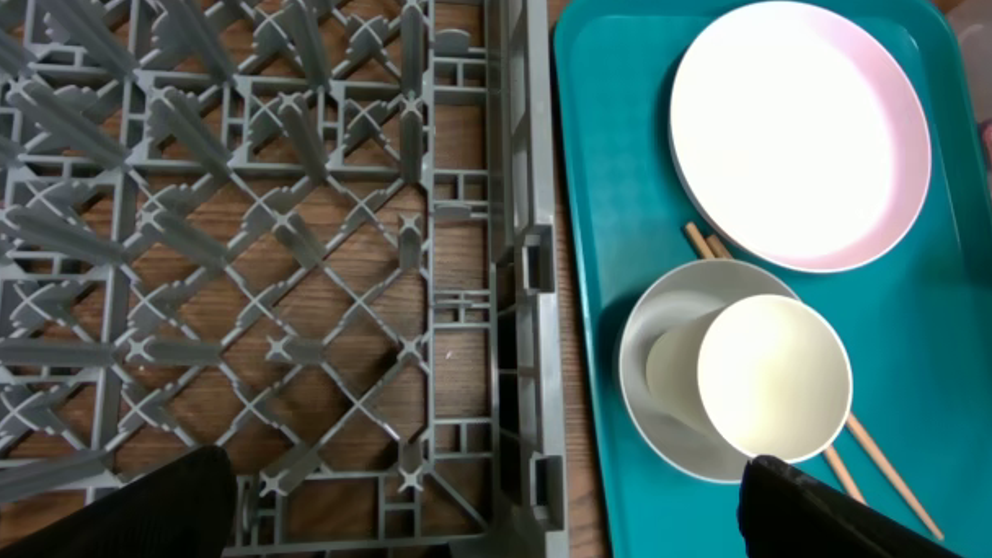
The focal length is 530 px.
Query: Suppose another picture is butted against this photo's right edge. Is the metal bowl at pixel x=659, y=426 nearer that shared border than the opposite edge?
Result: yes
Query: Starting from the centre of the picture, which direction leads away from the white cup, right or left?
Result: left
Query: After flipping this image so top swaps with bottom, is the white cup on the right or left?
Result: right
